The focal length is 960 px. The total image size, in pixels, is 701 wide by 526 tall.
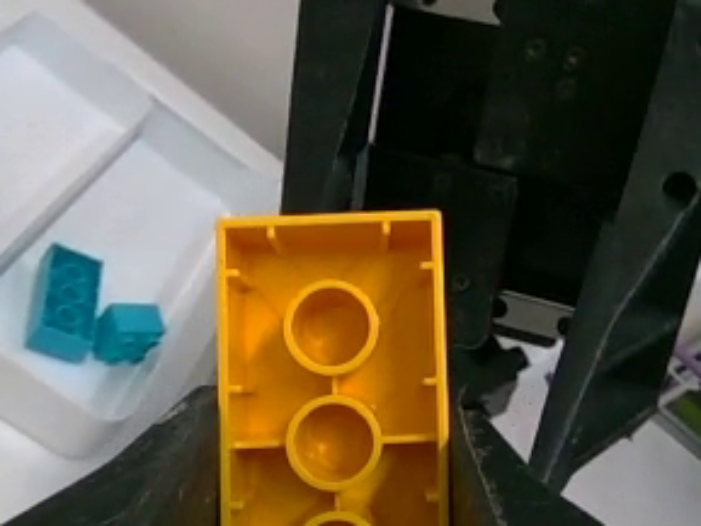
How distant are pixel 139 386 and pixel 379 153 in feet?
1.061

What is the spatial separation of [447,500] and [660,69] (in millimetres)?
123

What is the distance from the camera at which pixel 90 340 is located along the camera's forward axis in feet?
1.717

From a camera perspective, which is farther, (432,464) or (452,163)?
(452,163)

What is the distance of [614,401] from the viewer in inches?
9.00

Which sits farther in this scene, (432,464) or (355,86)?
(355,86)

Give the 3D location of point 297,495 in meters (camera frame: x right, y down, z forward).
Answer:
(-0.007, 0.032, 0.131)

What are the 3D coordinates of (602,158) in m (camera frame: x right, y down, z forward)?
(0.061, -0.025, 0.231)

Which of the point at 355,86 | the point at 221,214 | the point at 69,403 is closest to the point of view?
the point at 355,86

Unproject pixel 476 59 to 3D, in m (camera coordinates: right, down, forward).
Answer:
(0.032, -0.052, 0.246)

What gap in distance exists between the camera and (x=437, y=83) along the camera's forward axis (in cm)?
25.0

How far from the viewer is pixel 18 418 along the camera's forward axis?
1.578ft

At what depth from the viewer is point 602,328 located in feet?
0.641

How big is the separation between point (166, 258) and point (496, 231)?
420 mm

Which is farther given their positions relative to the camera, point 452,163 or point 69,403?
point 69,403

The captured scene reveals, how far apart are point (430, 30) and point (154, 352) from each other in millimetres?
353

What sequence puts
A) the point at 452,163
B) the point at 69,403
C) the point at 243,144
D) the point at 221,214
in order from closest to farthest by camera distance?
the point at 452,163, the point at 69,403, the point at 221,214, the point at 243,144

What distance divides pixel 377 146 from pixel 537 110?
0.042 metres

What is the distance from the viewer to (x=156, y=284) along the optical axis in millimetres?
613

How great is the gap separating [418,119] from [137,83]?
453 mm

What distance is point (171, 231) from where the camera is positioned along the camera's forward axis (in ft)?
2.144

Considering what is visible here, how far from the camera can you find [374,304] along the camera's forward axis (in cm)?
13.5

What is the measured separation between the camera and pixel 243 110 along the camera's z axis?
0.835 m
